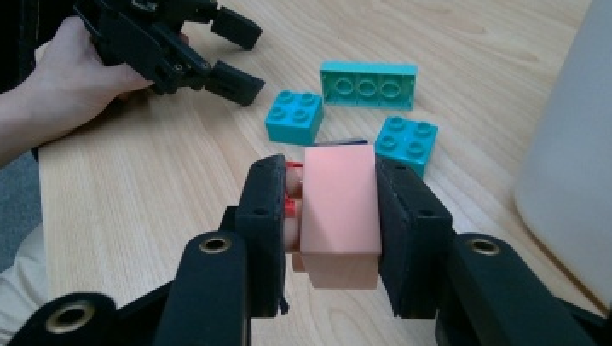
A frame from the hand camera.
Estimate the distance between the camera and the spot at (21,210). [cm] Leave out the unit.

113.2

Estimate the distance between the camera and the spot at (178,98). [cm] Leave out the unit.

31.1

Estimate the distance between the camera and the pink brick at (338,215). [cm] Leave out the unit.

9.6

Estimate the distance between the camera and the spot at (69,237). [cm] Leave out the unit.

23.6

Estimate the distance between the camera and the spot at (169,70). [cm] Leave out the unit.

23.4

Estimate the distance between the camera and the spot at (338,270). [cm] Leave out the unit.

9.8

